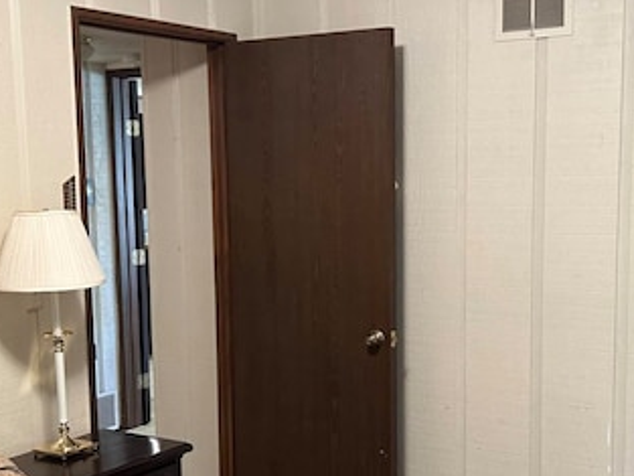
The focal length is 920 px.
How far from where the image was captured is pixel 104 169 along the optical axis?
535 centimetres

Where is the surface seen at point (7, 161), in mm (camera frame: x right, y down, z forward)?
(-965, -237, 2971)

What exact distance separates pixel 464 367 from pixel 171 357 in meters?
1.48

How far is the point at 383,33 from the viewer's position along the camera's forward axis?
11.1 feet

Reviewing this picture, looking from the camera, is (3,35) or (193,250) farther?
(193,250)

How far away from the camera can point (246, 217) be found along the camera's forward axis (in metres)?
3.81

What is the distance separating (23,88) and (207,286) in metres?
1.35

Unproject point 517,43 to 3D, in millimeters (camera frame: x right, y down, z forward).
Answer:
(719, -693, 3301)

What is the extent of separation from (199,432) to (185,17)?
72.3 inches

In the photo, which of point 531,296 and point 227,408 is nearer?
point 531,296

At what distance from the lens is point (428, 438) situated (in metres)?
3.62

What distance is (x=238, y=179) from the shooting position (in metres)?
3.83

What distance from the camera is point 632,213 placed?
3.11 m

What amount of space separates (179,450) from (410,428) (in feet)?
3.61

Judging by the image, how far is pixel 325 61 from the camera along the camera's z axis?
11.6ft

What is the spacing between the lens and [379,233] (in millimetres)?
3465

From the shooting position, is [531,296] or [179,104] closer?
[531,296]

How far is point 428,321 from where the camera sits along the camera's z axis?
3.59m

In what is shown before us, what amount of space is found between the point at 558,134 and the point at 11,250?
1847 mm

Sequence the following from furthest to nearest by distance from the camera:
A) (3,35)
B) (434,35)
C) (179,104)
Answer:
(179,104) > (434,35) > (3,35)

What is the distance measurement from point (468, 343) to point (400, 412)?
43 cm

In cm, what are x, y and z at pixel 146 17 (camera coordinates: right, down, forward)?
(-62, -80, 346)

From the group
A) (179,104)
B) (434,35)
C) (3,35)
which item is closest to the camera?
(3,35)
